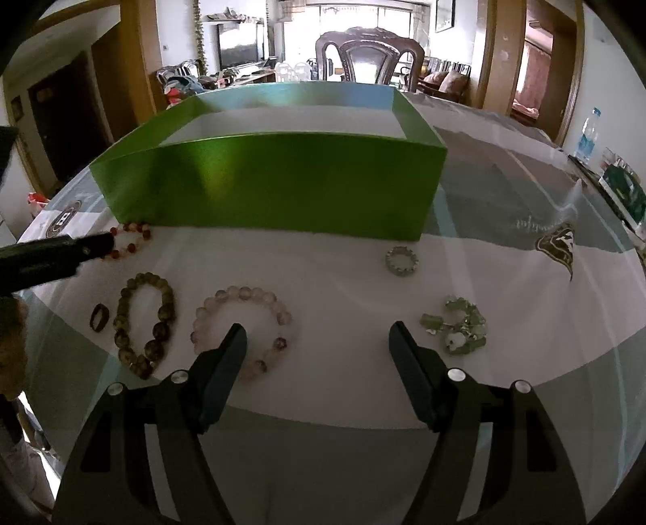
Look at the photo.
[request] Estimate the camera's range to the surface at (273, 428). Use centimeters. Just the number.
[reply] 9.2
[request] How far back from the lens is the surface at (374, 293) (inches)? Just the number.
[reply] 5.5
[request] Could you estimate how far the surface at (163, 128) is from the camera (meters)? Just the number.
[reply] 0.220
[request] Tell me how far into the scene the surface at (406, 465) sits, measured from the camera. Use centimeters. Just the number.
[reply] 7.8
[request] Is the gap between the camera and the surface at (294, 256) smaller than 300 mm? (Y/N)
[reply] Y.
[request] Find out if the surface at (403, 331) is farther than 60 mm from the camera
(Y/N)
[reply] Y.
